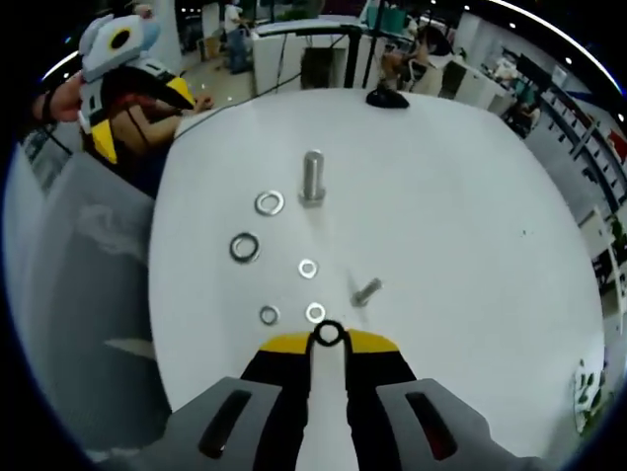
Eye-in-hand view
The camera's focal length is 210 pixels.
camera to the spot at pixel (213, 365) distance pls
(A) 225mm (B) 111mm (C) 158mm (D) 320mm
(C) 158mm
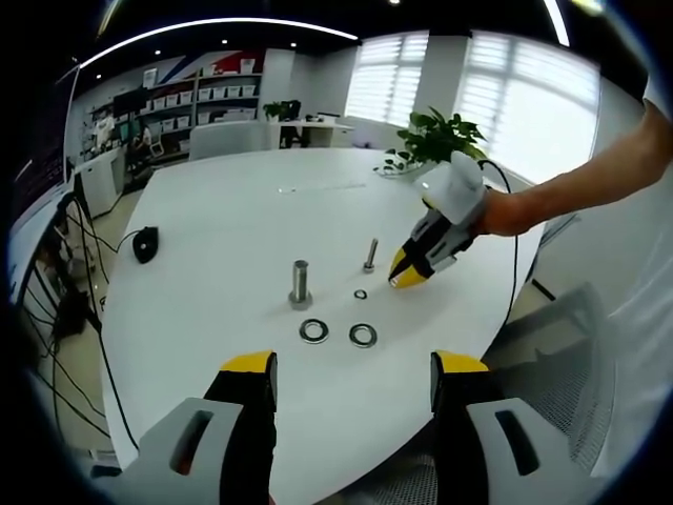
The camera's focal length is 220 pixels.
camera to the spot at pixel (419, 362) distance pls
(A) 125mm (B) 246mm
(B) 246mm
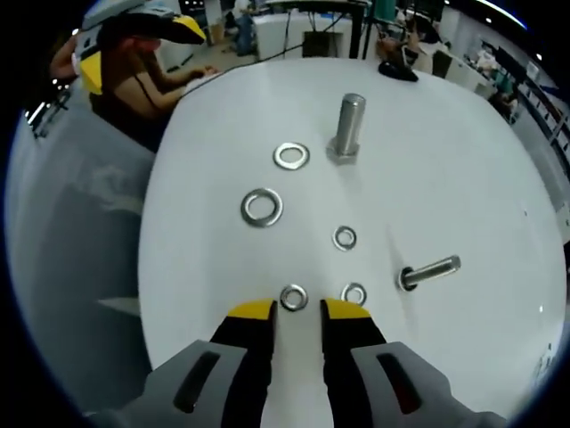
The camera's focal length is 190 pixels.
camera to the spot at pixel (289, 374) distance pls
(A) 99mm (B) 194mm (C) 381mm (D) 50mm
(A) 99mm
